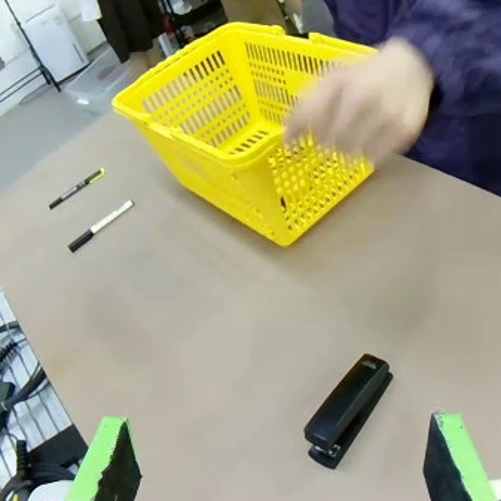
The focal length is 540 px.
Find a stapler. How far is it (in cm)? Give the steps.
Position in the image: (347, 411)
Endpoints: (313, 458), (377, 358)
Apparent size = sqrt((377 - 313)^2 + (458 - 358)^2) = 119 px
True size ≈ 12.0 cm
Depth = focal length * true size / apparent size = 540 * 12.0 / 119 = 54.5 cm
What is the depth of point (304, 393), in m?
0.575
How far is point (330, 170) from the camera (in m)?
0.691
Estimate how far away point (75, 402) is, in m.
0.660
